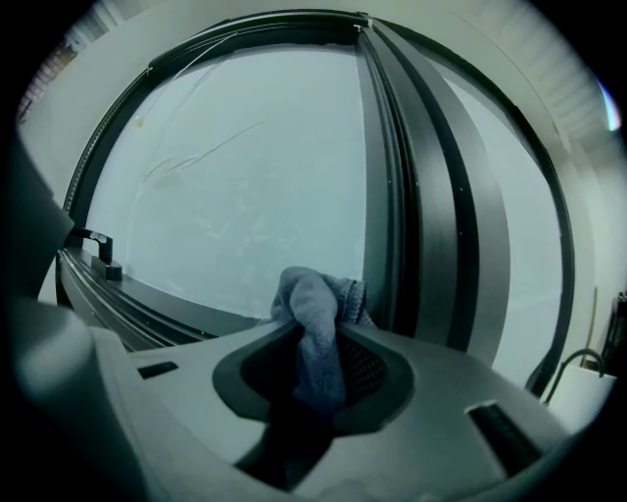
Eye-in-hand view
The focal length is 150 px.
Question: Range to the blue-grey cloth at pixel (315, 312)? I need it in cm. Just the number.
Answer: 7.7

Question: In the actual world, the blue-grey cloth at pixel (315, 312) is how far from the point at (381, 221)? I need it in cm. Just the number.
Answer: 9.3

Question: Find the depth of the point at (363, 265). I need it in cm. Just the number.
Answer: 15.4

Question: From the camera, how far is the point at (338, 287)? I need it in cm. Just the number.
Answer: 9.7

Question: How big is the depth gap between the point at (349, 167) and the point at (420, 189)? I need it in cm. Just the number.
Answer: 8.6

Question: Find the distance between the point at (381, 221) and the camera. I need it in cm. Just the number.
Answer: 12.1

